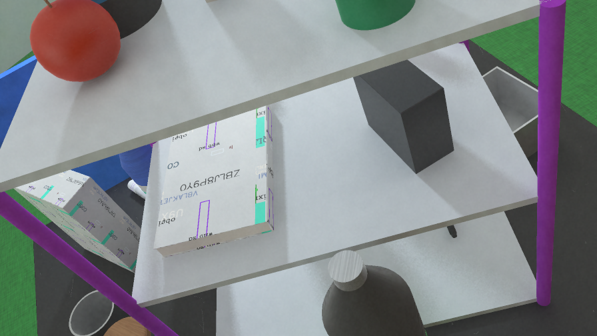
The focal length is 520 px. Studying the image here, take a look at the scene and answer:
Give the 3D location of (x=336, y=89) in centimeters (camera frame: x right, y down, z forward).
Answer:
(5.2, -10.7, 70.8)

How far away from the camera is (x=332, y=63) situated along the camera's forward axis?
384 millimetres

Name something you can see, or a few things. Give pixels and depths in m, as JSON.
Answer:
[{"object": "box", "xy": [407, 113], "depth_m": 0.508}, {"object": "book", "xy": [218, 185], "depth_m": 0.633}, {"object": "cup", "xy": [94, 315], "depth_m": 0.832}]

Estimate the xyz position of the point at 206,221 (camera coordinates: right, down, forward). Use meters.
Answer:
(-0.106, 0.061, 0.602)

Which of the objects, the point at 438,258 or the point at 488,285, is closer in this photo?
the point at 488,285

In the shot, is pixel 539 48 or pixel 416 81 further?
pixel 416 81

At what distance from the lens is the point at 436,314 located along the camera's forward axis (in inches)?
27.27

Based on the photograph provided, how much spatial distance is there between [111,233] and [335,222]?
459 mm

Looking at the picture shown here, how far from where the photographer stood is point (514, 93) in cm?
85.0

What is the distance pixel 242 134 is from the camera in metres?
0.68

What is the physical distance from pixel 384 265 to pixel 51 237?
460 millimetres

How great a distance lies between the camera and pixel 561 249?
27.72 inches

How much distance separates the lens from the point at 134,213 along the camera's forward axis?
1.03 metres

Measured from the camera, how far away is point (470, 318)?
26.95 inches

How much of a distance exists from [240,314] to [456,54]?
0.48 metres

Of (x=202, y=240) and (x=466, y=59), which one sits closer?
(x=202, y=240)

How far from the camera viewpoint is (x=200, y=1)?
1.694 feet

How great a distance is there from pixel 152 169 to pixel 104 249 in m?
0.24
